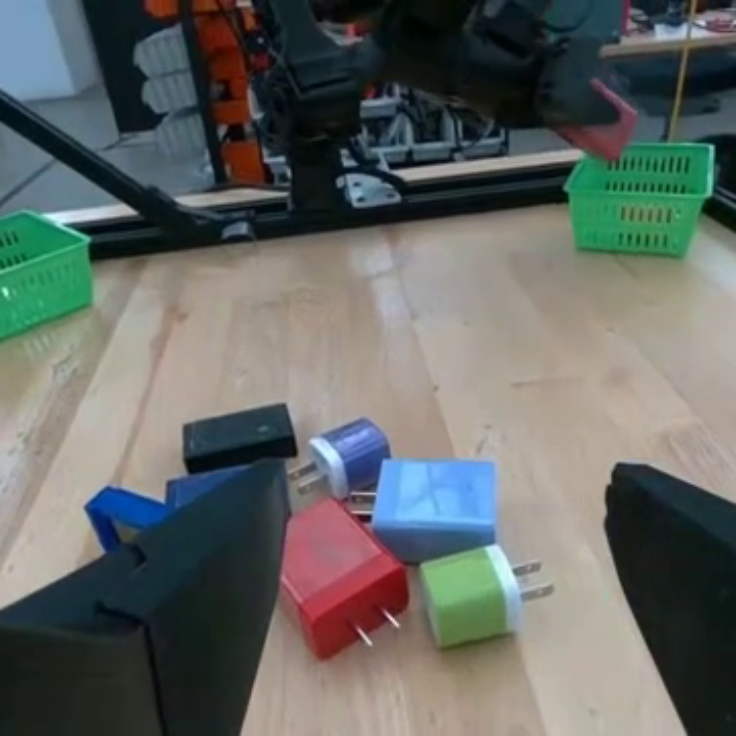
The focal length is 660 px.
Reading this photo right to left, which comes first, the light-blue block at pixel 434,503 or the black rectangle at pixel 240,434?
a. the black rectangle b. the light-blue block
b.
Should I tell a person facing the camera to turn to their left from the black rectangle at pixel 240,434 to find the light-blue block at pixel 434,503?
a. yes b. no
a.
